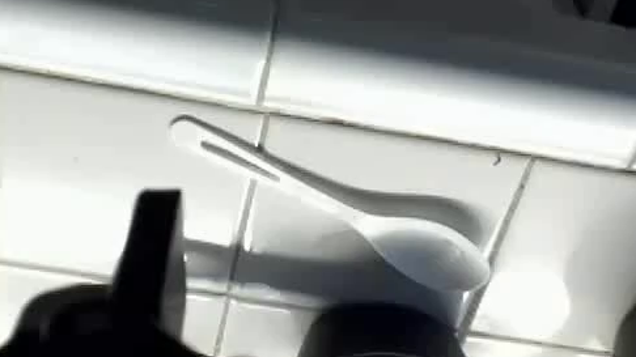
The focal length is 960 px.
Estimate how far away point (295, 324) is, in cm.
45.3
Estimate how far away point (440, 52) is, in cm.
37.1
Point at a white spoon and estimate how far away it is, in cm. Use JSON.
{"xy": [419, 229], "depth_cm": 40.9}
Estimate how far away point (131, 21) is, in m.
0.362
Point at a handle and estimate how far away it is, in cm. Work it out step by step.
Pixel: (198, 137)
Edges: (170, 124), (367, 214)
Apparent size = sqrt((367 - 170)^2 + (214 - 124)^2) = 217 px
Actual size: about 9.1 cm
Distance = focal length * actual size / apparent size = 960 * 9.1 / 217 = 40.3 cm
